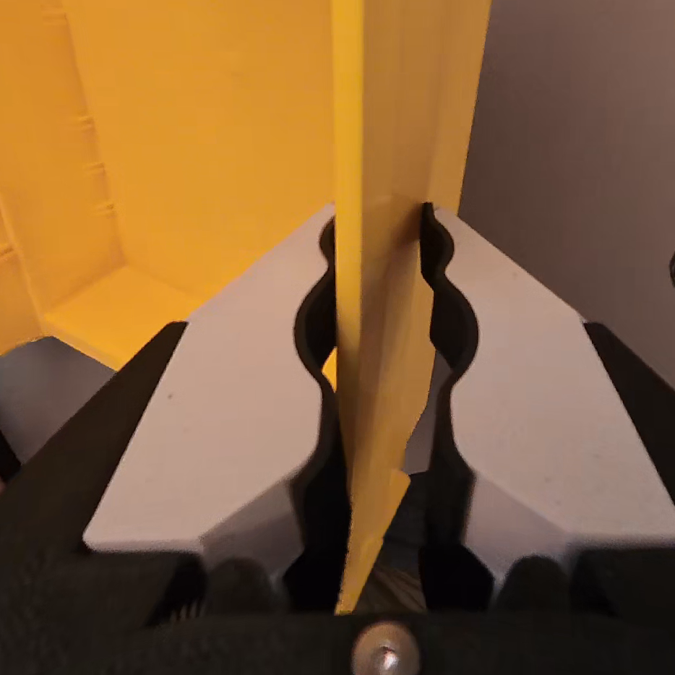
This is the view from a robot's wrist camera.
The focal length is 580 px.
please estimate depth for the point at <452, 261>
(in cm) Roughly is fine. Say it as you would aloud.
Eleven centimetres.
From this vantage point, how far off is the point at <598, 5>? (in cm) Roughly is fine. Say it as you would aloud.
Twenty-two centimetres.
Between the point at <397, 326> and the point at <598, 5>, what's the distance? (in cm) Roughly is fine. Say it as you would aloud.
Eighteen centimetres.
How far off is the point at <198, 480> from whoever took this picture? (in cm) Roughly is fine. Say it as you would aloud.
Eight centimetres.
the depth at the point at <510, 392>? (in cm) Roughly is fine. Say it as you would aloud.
Eight centimetres.
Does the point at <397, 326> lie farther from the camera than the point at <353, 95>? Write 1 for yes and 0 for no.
1
